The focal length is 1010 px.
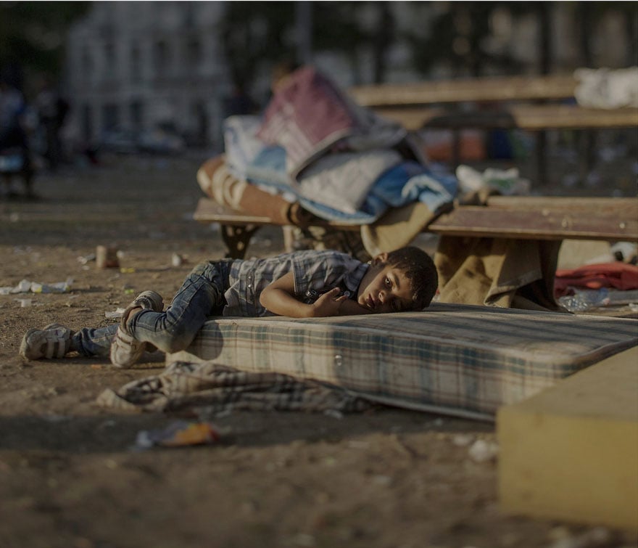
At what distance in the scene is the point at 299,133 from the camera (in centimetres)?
701

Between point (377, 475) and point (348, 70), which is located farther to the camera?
point (348, 70)

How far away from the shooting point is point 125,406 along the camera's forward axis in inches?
159

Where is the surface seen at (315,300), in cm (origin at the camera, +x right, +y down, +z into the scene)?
(-2, 13, 474)

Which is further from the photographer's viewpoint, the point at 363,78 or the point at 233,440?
the point at 363,78

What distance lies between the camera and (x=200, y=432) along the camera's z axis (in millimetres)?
3635

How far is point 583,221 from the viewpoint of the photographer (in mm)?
5750

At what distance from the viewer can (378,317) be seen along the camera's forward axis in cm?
444

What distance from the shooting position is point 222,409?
4.04 metres

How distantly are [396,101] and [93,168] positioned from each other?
15.7m

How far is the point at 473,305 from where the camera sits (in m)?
5.11

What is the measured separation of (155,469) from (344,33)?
4271 cm

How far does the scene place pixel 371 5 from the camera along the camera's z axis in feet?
135

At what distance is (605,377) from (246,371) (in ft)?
5.15

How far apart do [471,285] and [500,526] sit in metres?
3.37

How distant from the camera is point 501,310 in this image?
5004mm

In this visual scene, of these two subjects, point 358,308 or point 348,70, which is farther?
point 348,70

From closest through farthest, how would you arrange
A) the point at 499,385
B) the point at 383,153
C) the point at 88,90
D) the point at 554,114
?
the point at 499,385 → the point at 383,153 → the point at 554,114 → the point at 88,90

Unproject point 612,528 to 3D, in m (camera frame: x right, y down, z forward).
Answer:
(0.87, 0.75, 2.99)

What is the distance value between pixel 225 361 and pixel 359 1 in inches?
1603

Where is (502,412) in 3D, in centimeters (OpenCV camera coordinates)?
(57, 43, 313)

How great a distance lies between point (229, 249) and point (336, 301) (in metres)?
3.25

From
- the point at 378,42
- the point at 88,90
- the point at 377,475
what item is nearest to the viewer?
the point at 377,475
